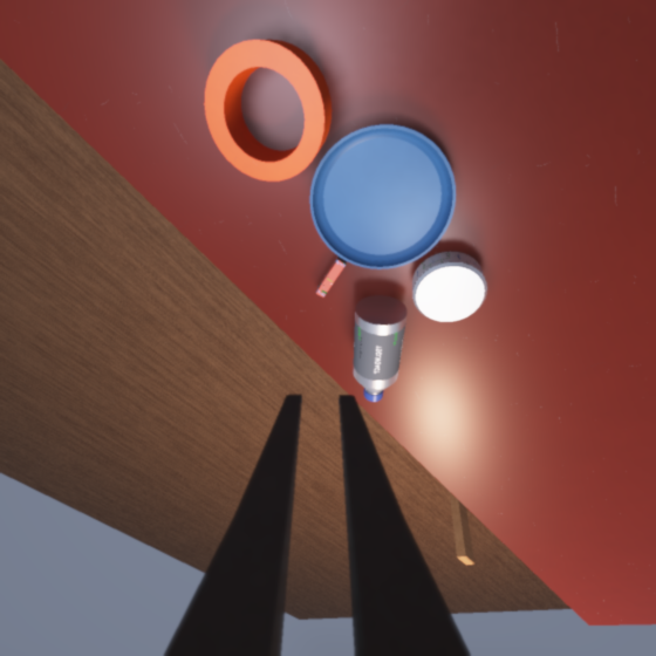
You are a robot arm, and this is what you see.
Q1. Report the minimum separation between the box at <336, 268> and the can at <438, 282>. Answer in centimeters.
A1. 8.6

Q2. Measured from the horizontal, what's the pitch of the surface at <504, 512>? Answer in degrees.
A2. 0

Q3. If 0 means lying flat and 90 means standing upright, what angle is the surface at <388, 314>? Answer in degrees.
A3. 90

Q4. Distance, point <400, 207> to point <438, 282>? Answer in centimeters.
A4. 9.7

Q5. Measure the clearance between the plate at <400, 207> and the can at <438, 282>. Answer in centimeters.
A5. 1.2

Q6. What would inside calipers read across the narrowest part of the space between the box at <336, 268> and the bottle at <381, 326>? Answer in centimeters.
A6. 4.1

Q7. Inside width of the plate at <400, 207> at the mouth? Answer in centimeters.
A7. 15.1

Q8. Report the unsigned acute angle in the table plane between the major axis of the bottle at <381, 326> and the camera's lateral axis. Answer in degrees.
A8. 89

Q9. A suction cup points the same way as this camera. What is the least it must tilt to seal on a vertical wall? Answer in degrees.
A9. 50

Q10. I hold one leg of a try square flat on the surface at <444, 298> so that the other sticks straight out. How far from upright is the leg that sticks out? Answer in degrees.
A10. 0

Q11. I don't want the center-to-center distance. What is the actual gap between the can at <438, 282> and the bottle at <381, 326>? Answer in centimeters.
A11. 1.2

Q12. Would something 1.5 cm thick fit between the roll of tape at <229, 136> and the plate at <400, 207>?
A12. No

